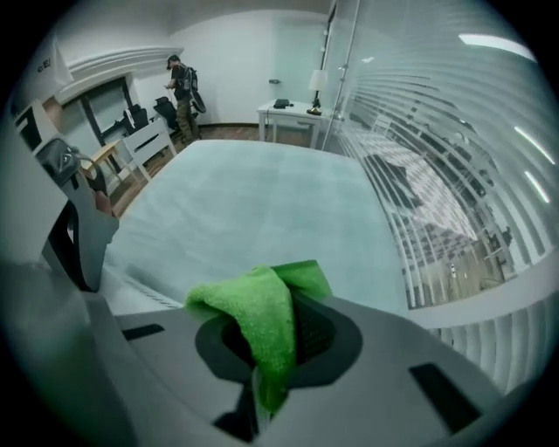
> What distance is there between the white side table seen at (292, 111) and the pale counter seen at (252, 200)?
Looks like 1.188 metres.
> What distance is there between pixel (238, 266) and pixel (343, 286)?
Looks like 0.154 metres.
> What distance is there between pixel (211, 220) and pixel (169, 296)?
Looks like 0.139 metres.
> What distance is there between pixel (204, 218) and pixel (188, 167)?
Looks like 0.211 metres.
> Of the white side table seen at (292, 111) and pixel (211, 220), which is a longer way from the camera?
The white side table seen at (292, 111) is the farther one.
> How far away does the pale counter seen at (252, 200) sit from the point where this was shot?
That's 0.250 metres.
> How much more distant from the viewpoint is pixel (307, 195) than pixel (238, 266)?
About 0.092 metres.
